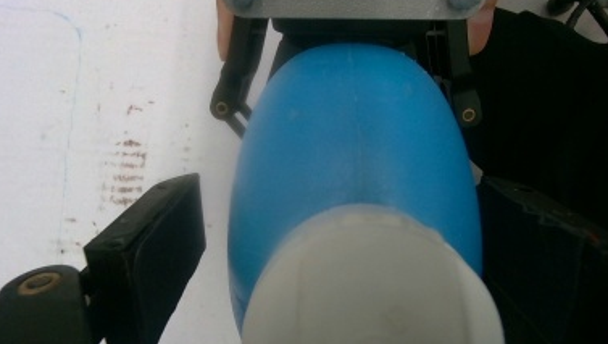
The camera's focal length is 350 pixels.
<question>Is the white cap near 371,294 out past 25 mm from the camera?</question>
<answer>yes</answer>
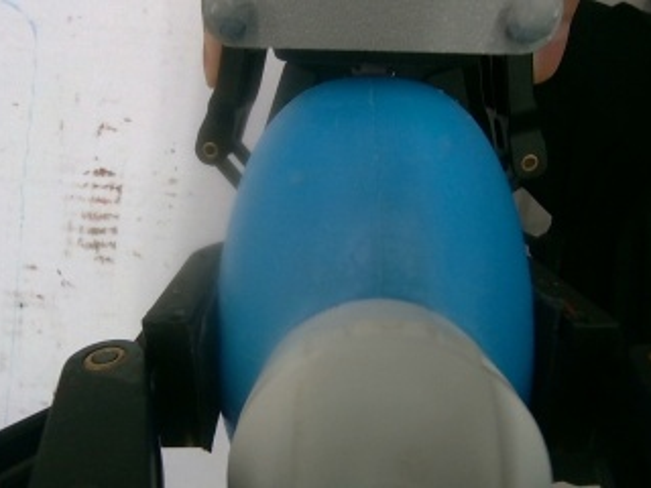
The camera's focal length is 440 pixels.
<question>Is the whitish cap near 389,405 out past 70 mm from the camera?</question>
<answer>no</answer>
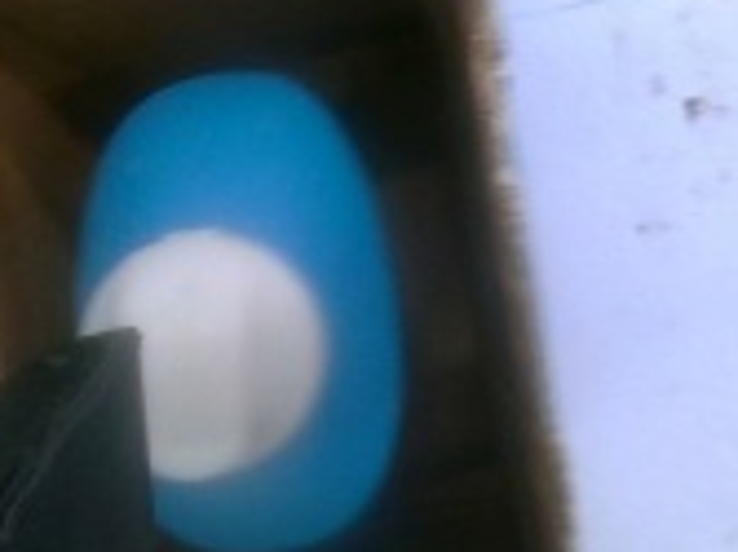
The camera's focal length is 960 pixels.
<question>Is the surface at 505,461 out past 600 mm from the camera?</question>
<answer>no</answer>
